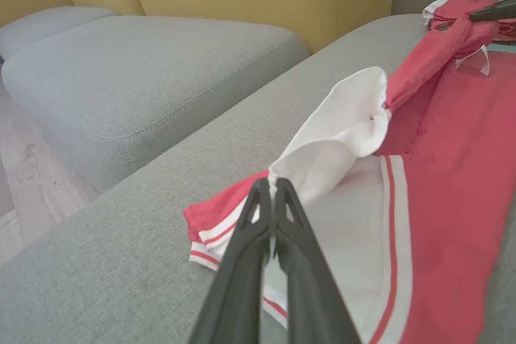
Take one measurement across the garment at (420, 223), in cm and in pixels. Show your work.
Physical size ≈ 14.4 cm
Edge pixels: (321, 103), (484, 300)
Size in the image = √((484 − 321)² + (300 − 103)²) = 256 px
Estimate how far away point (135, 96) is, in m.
0.51
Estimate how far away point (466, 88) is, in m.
0.29
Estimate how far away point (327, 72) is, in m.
0.40
